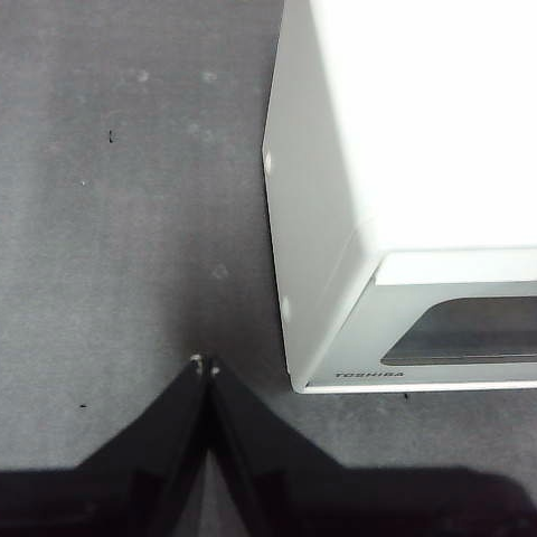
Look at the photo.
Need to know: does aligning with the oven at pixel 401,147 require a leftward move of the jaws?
no

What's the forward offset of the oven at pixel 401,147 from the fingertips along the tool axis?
89 mm

